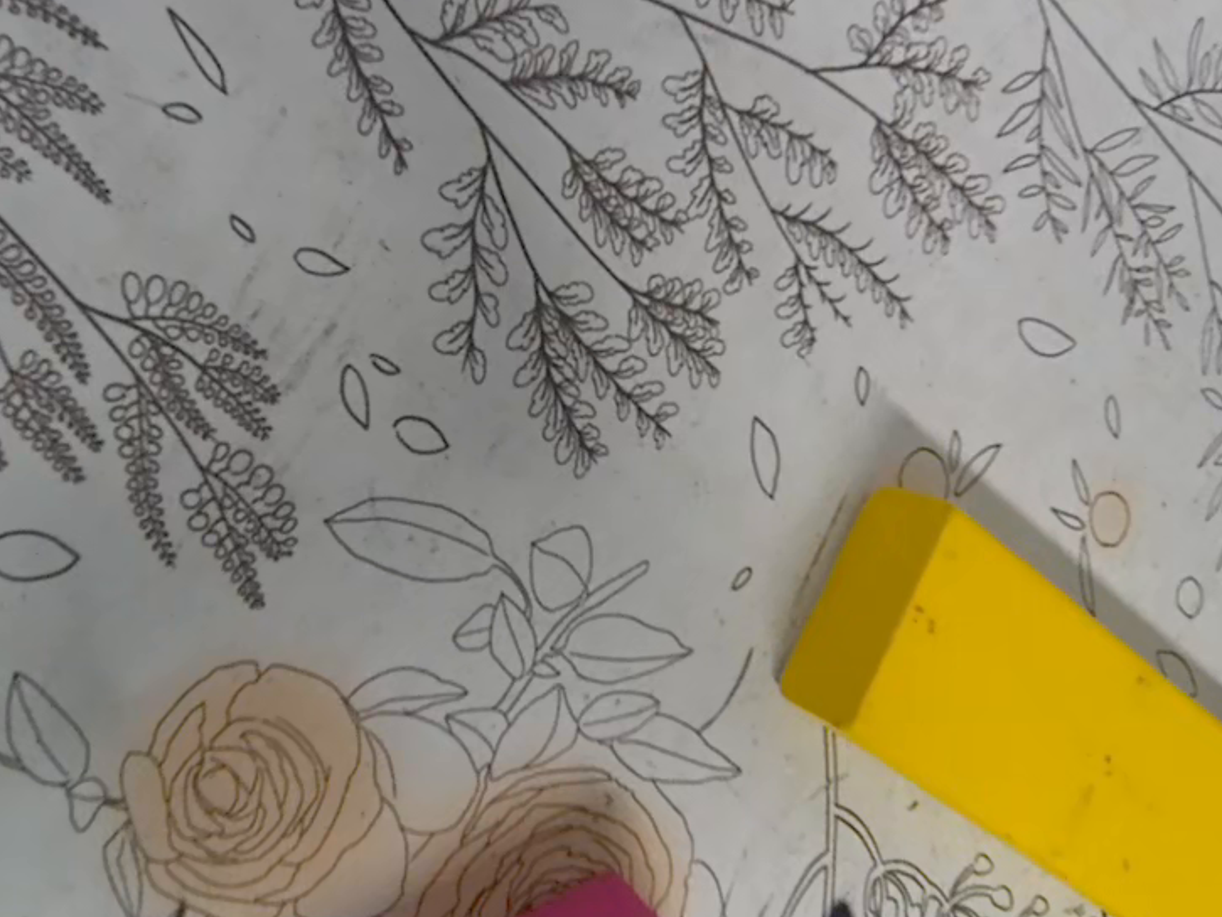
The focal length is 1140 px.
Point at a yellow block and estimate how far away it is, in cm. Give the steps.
Location: (949, 658)
Edges: (1001, 838), (1130, 649)
Size in pixels = sqrt((1130 - 1001)^2 + (838 - 649)^2) = 229 px
Actual size ≈ 2.9 cm
Depth = focal length * actual size / size in pixels = 1140 * 2.9 / 229 = 14.4 cm
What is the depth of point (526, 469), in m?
0.133
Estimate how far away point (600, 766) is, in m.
0.139
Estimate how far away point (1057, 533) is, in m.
0.166
